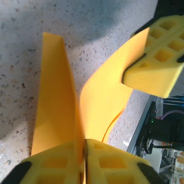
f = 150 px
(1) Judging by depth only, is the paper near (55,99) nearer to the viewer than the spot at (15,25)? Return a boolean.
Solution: False
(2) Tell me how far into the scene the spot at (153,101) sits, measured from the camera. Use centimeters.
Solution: 53.0 cm.
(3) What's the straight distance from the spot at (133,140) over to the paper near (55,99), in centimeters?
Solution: 28.9 cm.
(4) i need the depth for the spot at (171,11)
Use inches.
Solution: 5.2 in.
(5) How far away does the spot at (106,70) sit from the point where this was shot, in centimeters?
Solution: 10.0 cm.
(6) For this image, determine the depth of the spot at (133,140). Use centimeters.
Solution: 35.9 cm.
